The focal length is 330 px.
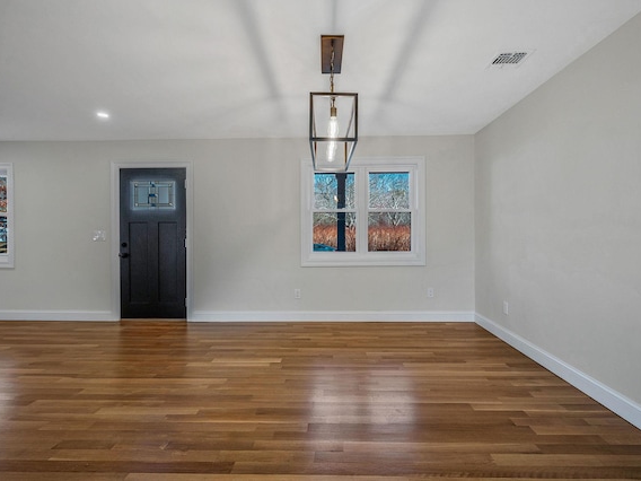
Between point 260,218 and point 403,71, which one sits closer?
point 403,71

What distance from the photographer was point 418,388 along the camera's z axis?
2.42 meters

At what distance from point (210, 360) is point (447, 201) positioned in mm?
3371

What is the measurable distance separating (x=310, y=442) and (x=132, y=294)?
3.70 metres

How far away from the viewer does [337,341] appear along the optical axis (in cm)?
353

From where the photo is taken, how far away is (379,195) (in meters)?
4.43

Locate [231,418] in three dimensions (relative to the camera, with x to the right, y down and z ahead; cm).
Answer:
(-55, 112, 208)

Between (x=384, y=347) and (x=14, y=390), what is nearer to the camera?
(x=14, y=390)

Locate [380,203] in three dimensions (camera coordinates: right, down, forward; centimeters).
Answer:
(83, -50, 443)

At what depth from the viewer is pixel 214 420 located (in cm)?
205

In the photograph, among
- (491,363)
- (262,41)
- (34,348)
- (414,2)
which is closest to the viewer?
(414,2)

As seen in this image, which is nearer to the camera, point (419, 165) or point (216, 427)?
point (216, 427)

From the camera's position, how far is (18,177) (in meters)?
4.54

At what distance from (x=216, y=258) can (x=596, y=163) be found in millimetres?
4028

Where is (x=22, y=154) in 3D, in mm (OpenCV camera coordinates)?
(-4008, -1161, 4540)

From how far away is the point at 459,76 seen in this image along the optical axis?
8.69 ft

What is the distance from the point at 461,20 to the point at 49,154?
17.0 ft

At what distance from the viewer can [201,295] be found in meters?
4.40

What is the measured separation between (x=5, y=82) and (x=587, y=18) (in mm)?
4387

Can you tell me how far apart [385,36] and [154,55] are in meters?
1.66

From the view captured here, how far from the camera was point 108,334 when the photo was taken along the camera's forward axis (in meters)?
3.91

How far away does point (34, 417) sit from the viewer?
214 cm

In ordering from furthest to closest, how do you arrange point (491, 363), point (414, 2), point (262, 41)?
point (491, 363)
point (262, 41)
point (414, 2)
